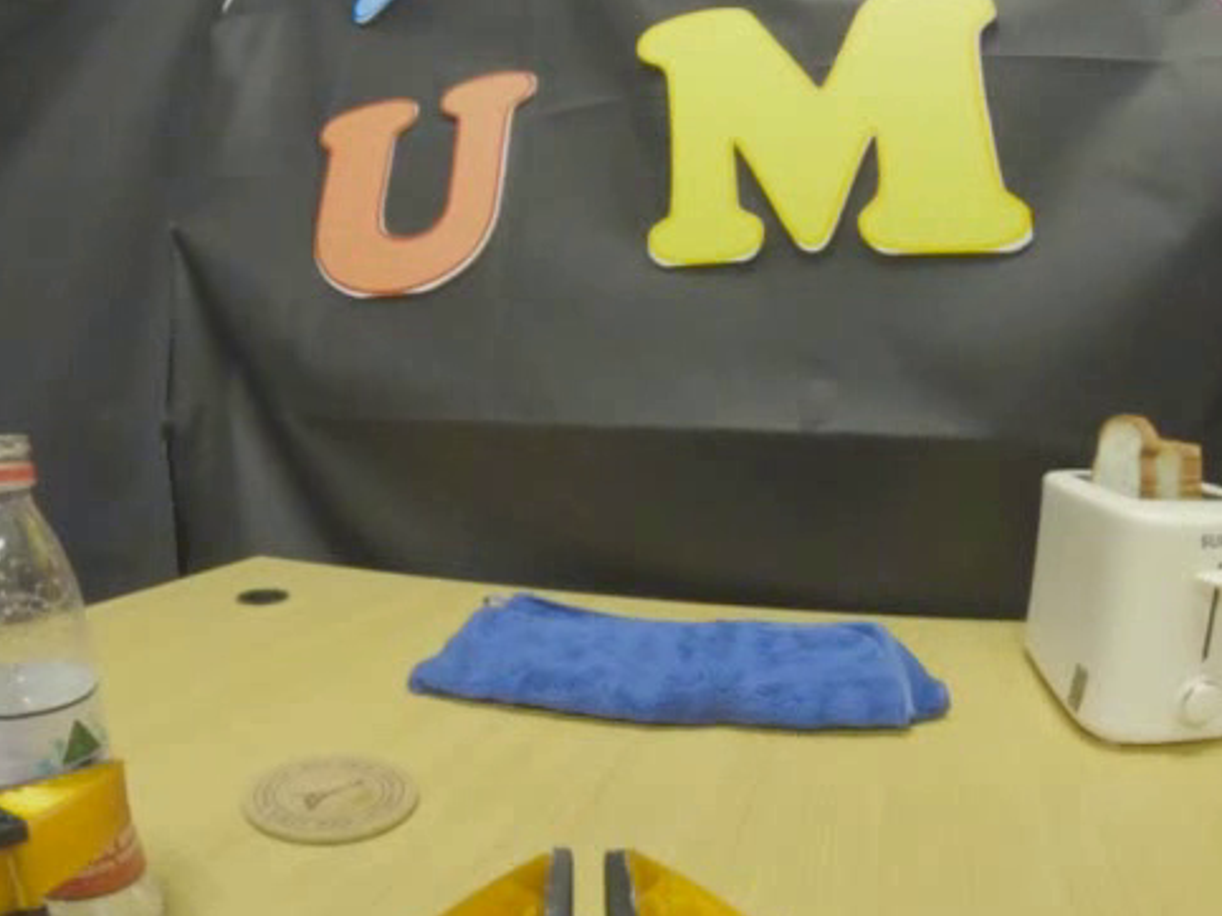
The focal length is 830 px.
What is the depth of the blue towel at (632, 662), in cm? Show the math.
Actual span ≈ 35.4 cm
Opposite edges: (446, 647), (946, 688)
Span in the image = √((946 − 446)² + (688 − 647)²) = 502 px
Distance from the camera = focal length × actual span ÷ span in the image = 830 × 35.4 ÷ 502 = 58.5 cm
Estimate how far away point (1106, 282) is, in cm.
58.0
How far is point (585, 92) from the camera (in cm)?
83.6
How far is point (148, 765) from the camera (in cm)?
42.8
